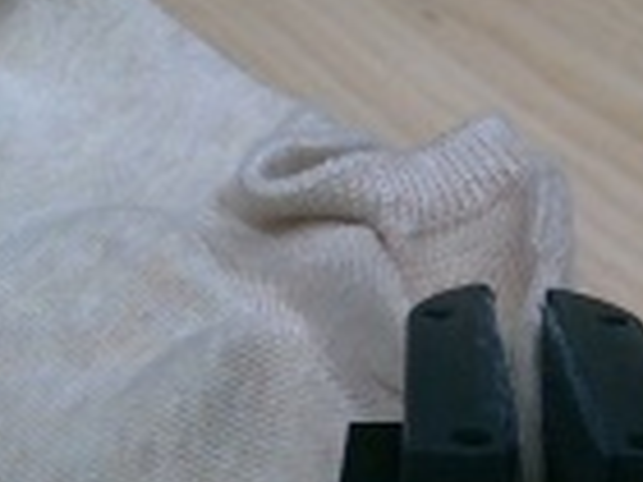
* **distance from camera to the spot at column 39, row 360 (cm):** 11
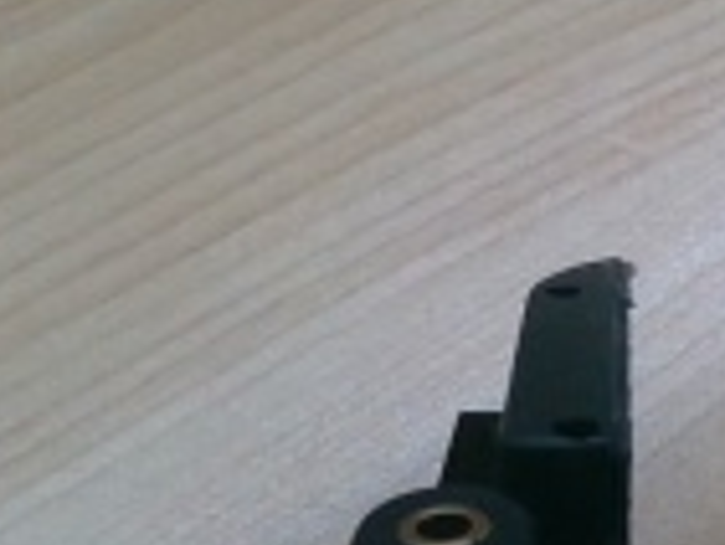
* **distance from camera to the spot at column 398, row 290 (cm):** 16
